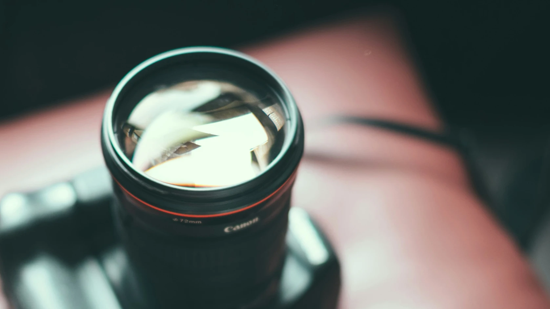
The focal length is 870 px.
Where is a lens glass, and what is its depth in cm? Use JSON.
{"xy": [203, 134], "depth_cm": 37.6}
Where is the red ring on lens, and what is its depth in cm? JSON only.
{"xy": [208, 215], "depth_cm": 34.4}
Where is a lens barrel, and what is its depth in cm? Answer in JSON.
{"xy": [203, 183], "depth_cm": 36.5}
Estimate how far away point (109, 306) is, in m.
0.426
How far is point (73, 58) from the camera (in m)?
0.558
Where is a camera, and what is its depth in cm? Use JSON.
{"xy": [173, 269], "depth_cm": 37.5}
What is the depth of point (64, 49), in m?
0.549
